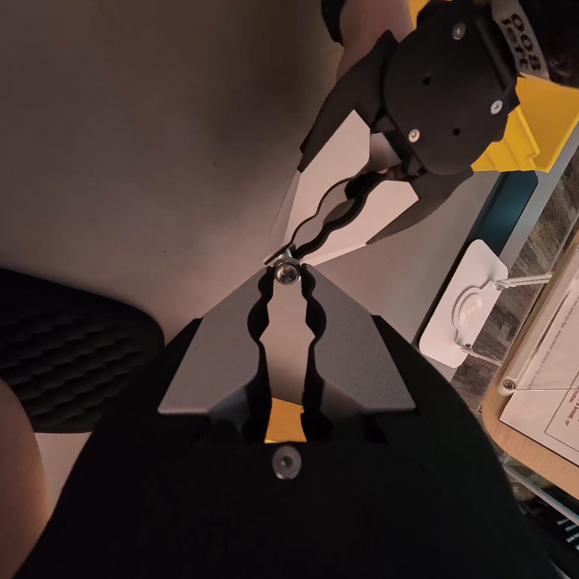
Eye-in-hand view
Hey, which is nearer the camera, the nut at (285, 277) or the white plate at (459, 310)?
The nut.
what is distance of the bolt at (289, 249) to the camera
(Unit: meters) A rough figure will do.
0.17 m.
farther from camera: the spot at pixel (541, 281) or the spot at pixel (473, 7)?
The spot at pixel (541, 281).
